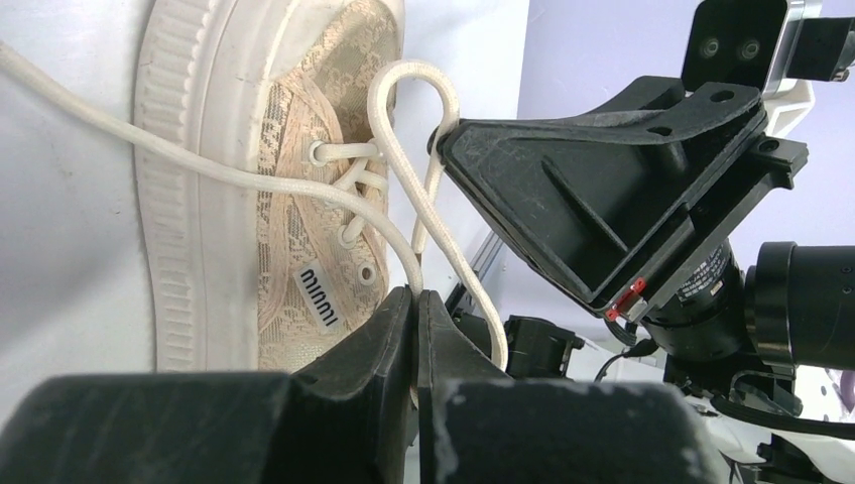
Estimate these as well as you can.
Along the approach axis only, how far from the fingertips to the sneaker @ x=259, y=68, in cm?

Roughly 4.2 cm

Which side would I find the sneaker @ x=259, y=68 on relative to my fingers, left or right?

Left

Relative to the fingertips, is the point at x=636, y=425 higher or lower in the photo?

Lower

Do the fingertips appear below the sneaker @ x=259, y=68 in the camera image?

Yes

